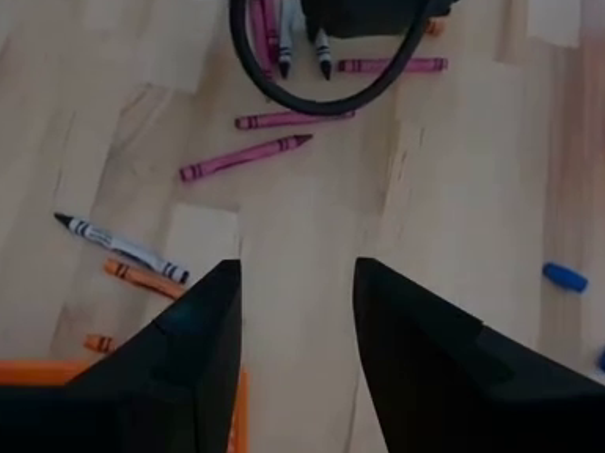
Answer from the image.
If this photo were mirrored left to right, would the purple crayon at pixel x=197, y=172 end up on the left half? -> No
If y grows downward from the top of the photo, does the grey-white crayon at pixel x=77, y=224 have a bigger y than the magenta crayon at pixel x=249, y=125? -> Yes
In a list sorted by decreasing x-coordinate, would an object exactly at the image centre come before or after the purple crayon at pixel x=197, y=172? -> Before
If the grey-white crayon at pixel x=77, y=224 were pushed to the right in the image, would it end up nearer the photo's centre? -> Yes
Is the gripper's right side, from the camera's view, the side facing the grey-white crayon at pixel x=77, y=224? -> No
